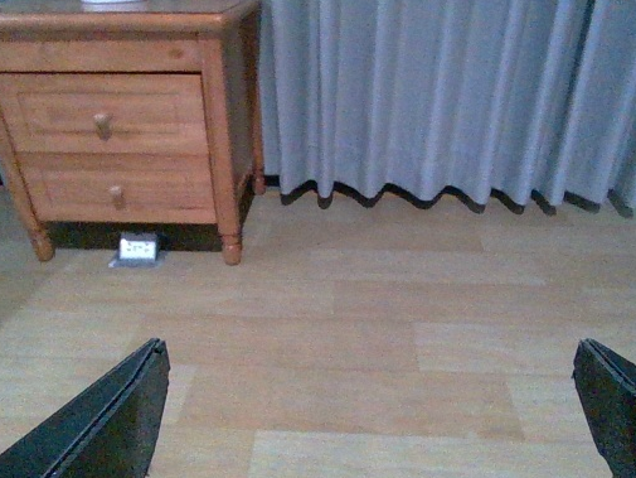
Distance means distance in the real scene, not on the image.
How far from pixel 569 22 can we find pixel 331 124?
534 millimetres

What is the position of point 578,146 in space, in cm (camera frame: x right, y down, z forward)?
(61.5, -21.7, 116.8)

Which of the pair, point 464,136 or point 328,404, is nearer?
point 328,404

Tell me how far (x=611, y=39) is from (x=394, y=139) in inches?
19.59

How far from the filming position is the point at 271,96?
1.195m

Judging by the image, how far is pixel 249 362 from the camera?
0.854 meters

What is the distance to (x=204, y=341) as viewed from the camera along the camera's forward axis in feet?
2.960

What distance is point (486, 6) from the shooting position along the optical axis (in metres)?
1.040

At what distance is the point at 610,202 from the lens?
4.393 ft

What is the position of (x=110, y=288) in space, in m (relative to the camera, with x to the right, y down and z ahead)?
(-0.425, 0.101, 1.030)

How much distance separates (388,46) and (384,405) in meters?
0.740

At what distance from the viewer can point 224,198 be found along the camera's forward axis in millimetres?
970

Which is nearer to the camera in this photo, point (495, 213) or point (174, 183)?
point (174, 183)

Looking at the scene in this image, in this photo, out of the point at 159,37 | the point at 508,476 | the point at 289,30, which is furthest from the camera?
the point at 289,30

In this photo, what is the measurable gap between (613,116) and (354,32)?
0.612m

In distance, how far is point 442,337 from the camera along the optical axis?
0.903 meters

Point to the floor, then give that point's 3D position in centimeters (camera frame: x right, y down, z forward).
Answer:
(365, 318), at (9.1, 15.1, 95.1)

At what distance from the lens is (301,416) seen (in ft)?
2.475
